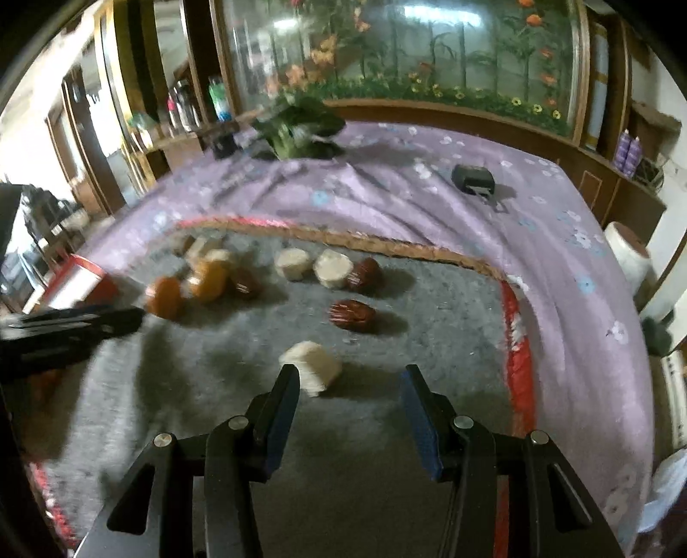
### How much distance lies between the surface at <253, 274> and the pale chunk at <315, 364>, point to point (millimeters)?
Roughly 115 millimeters in a straight line.

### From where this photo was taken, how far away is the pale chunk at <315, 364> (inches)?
Maybe 5.2 inches.

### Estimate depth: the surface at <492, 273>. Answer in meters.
The depth is 0.175 meters.

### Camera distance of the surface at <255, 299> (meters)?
Estimated at 0.193 meters.

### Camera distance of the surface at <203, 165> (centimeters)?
47.5 centimeters, roughly.

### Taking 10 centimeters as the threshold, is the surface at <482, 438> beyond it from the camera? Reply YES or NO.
NO

